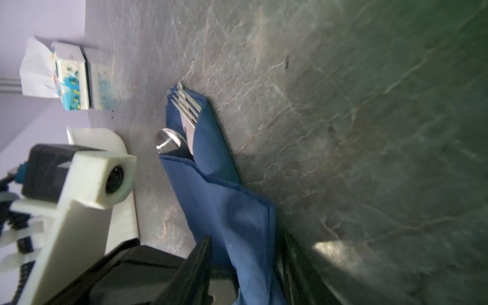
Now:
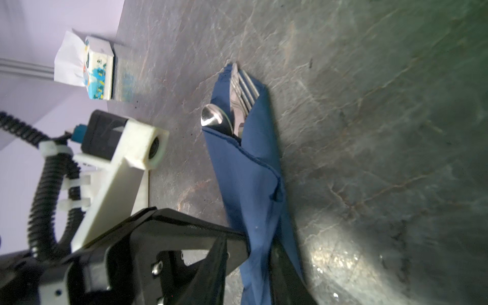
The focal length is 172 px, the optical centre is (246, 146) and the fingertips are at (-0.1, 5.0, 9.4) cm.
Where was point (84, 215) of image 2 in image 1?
[29, 275]
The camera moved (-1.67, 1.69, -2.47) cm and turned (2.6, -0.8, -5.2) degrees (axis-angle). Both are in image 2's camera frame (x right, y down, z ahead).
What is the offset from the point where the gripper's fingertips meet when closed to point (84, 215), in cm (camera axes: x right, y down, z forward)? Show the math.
Same point in image 1: (29, 275)
Lens distortion: small
Corrected for the turn = (29, 275) rotated by (-2.6, 0.8, 5.2) degrees = (17, 264)
Parallax in x = 17 - 84 = -67 px
Pixels from centre = 17 - 246 = -229 px
Depth = (focal length × move right - pixels from centre × move ahead) / parallax = (172 × (-1.67) - (-229) × (-2.47)) / (-67) = (-287.24 - 565.63) / (-67) = -852.87 / (-67) = 12.7 cm
Right of the camera ≈ -12.1 cm
Down from the camera ≈ 4.8 cm
Offset = (right, down, depth) - fingertips = (-12.1, 4.8, 12.7) - (-0.1, 5.0, 9.4) = (-12.0, -0.2, 3.3) cm
Between the fingers? no
